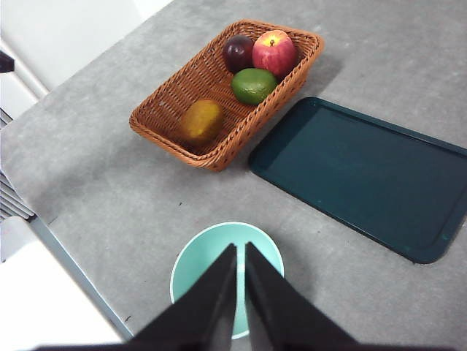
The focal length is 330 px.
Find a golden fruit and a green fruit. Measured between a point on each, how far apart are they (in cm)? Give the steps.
Golden fruit: pixel (200, 119), depth ≈ 48.4 cm
Green fruit: pixel (252, 85), depth ≈ 49.4 cm
Gap in the image plane ≈ 9.4 cm
Depth gap = 49.4 - 48.4 = 1.0 cm
Total distance = √(gap in the image plane² + depth gap²) = √(9.4² + 1.0²) = 9.5 cm
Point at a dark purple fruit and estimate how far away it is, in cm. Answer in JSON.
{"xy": [238, 52], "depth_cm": 53.6}
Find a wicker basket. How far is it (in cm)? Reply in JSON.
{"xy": [220, 149], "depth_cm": 42.9}
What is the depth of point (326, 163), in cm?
44.5
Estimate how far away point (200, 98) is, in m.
0.583
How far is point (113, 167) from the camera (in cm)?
55.2
